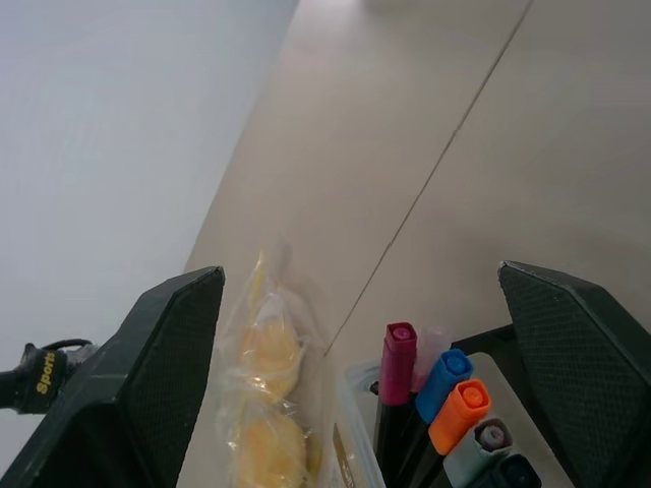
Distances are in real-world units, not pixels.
Going straight from point (358, 405) to point (271, 443) covers 15 centimeters.
Going straight from point (303, 320) to point (478, 390) covers 21 centimeters.
Going straight from point (293, 192) to point (269, 438) covers 23 centimeters.
From the lens, point (603, 362) is about 7 centimeters away.
Comparing point (358, 405) and point (269, 438), the more distant object is point (269, 438).
The range from the camera to point (303, 320) is 30 centimeters.
By my estimate, point (271, 443) is 27 centimeters from the camera.
The photo places point (293, 192) at a depth of 40 centimeters.
